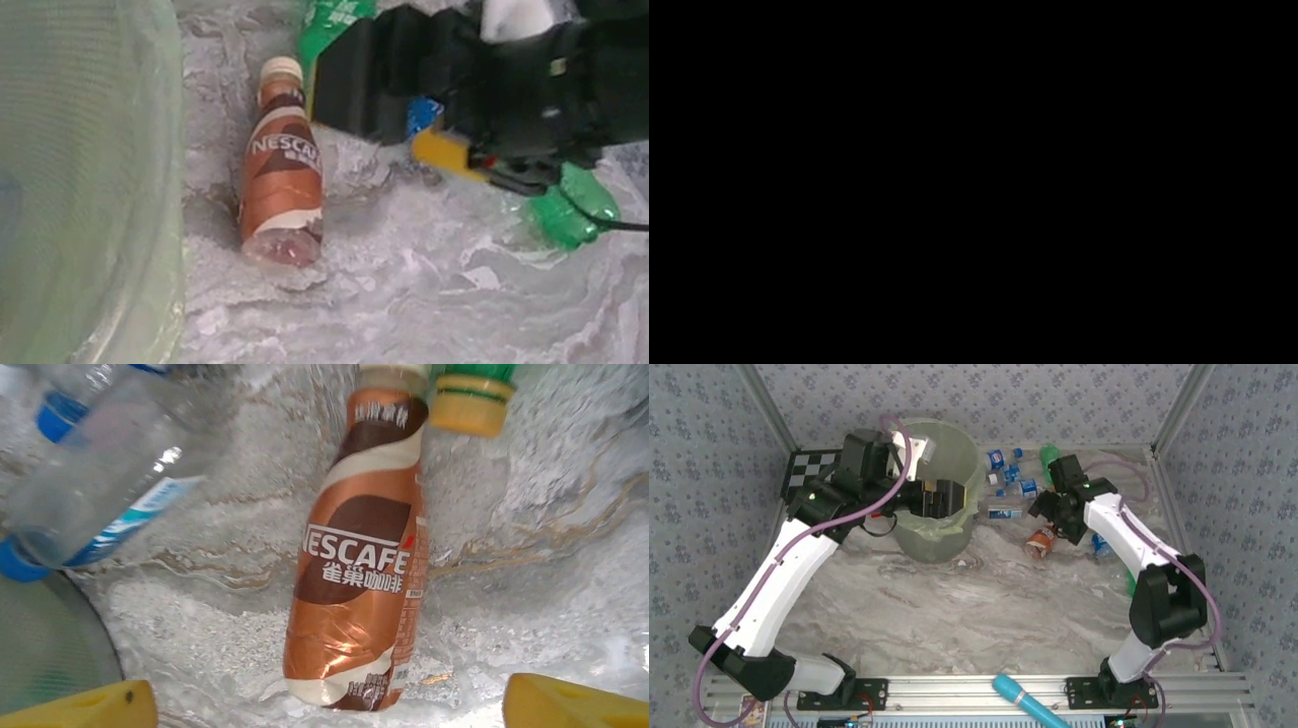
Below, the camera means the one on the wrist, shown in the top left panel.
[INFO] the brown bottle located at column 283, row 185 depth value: 0.465 meters.
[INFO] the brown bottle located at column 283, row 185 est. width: 0.053 meters.
